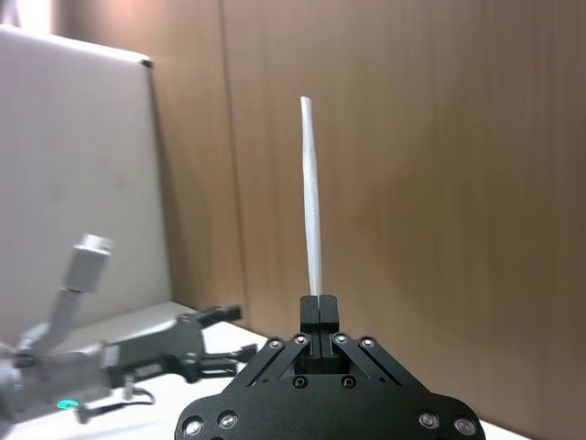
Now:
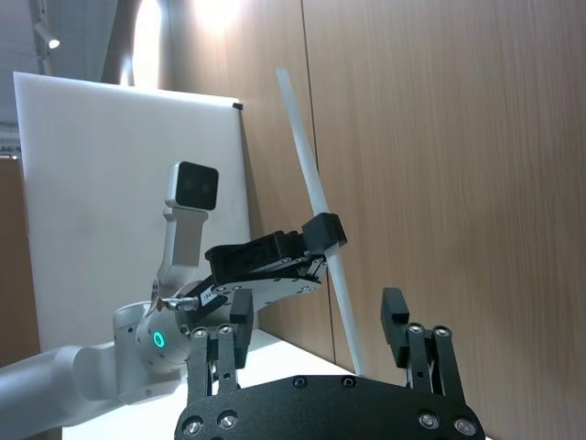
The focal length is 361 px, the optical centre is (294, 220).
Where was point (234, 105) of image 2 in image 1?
[143, 63]
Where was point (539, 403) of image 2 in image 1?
[424, 350]
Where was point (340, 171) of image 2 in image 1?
[254, 138]
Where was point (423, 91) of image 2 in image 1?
[336, 60]
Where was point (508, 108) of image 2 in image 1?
[410, 82]
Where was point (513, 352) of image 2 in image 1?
[405, 307]
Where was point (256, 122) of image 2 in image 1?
[168, 83]
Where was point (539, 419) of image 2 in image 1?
[423, 363]
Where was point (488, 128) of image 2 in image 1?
[392, 101]
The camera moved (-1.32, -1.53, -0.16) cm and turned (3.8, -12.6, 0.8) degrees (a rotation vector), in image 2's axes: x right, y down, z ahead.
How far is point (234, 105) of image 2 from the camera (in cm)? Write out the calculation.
Same point in image 1: (143, 63)
Lens distortion: small
Corrected for the turn = (143, 63) rotated by (-3.8, 12.6, -0.8) degrees = (230, 101)
Shift in x = 230 − 234 = -4 px, too small to triangulate
Estimated depth ≈ 109.1 cm
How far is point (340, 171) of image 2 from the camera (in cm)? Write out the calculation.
Same point in image 1: (254, 138)
Lens distortion: small
Corrected for the turn = (254, 138) rotated by (-3.8, 12.6, -0.8) degrees = (333, 163)
Shift in y = 163 − 171 = -8 px, too small to triangulate
Estimated depth ≈ 71.7 cm
